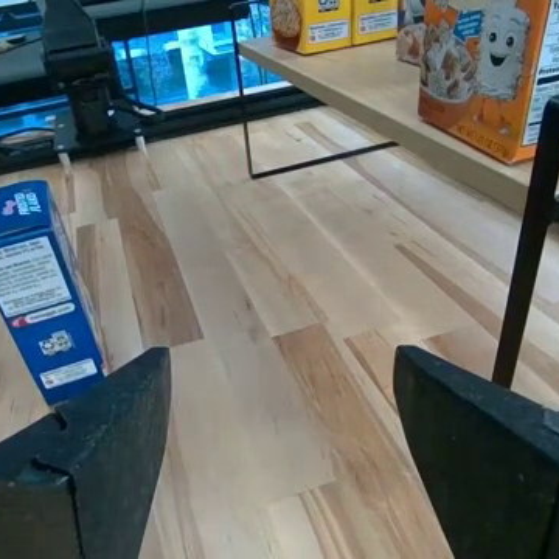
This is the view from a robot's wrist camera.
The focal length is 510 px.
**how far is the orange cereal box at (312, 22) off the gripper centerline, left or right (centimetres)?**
4.5 centimetres to the right

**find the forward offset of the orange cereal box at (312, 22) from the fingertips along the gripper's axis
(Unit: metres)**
0.343 metres

